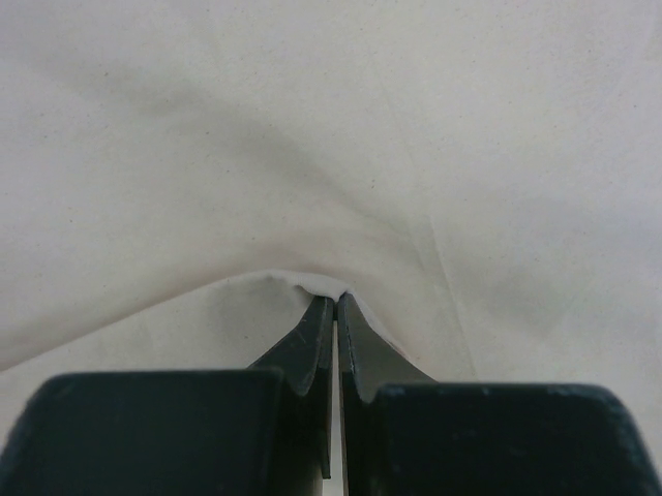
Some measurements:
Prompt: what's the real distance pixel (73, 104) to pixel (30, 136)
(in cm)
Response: ~2.2 cm.

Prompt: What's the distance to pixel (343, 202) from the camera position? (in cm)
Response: ~17.2 cm.

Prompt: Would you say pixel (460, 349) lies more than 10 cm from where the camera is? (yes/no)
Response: Yes.

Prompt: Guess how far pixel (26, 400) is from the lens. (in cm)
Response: ~17.4 cm.

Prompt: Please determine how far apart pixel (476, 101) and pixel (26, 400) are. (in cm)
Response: ~23.2 cm.

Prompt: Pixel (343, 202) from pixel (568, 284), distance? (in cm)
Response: ~10.8 cm.

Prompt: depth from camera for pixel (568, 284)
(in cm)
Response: ~18.3 cm.

